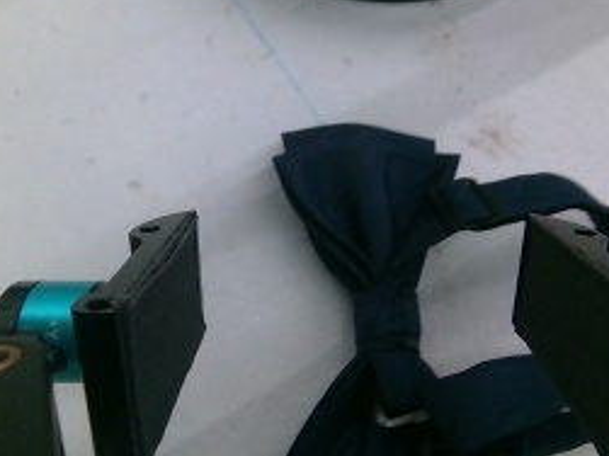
What distance is the surface at x=185, y=180 from the camera at?
A. 0.083 m
B. 0.165 m
=> B
What distance is the surface at x=190, y=47 from the camera at?
A. 0.126 m
B. 0.088 m
C. 0.180 m
D. 0.258 m
=> C
What distance is the surface at x=488, y=328 from the camera at?
A. 0.252 m
B. 0.151 m
=> B
What distance is the surface at x=42, y=217 from the camera at?
A. 0.055 m
B. 0.094 m
C. 0.161 m
D. 0.274 m
=> C
